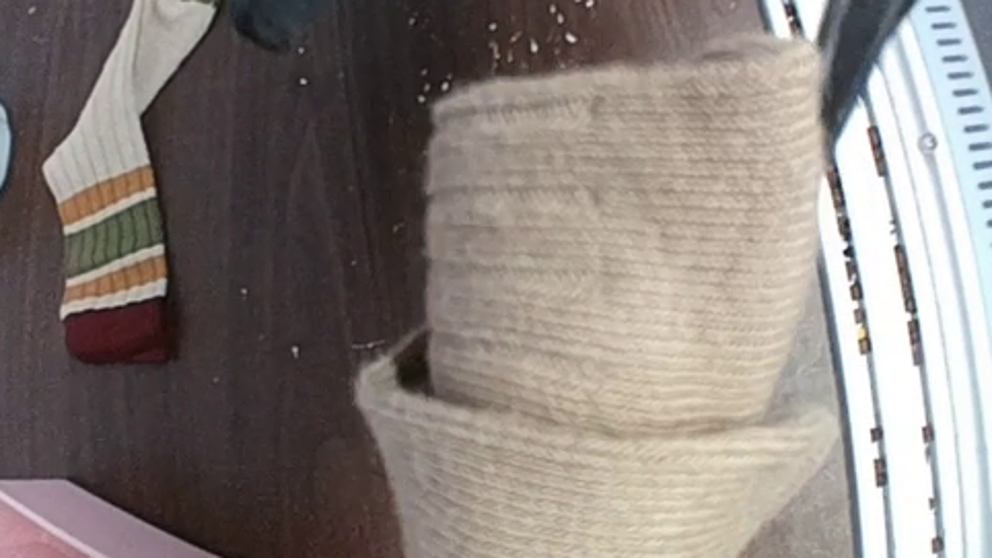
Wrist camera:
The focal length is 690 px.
Making a two-panel strip of the tan ribbed sock at 587,456 and the striped sock at 97,173 arranged as they are in the photo, which panel goes on the right, the striped sock at 97,173 or the tan ribbed sock at 587,456? The tan ribbed sock
Listing the tan ribbed sock at 587,456 and the striped sock at 97,173 by position from left to right, someone accidentally reversed the order. Which ended up first, the striped sock at 97,173 or the tan ribbed sock at 587,456? The tan ribbed sock
